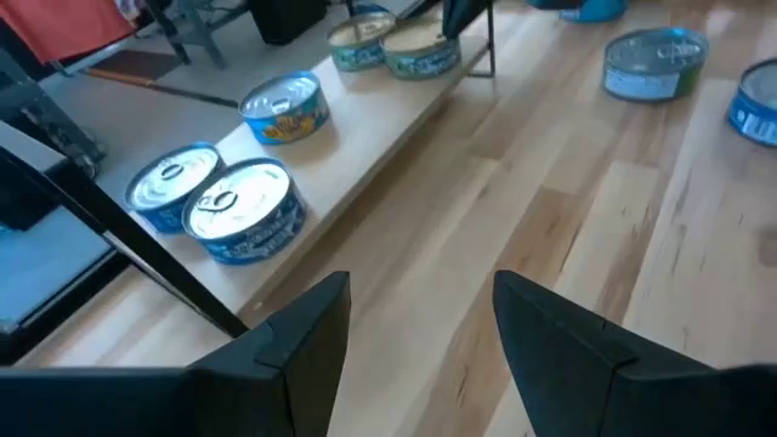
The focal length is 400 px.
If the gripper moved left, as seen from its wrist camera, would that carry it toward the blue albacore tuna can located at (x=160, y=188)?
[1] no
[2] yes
[2] yes
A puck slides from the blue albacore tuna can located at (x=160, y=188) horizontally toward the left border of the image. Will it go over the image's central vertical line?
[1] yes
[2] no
[2] no
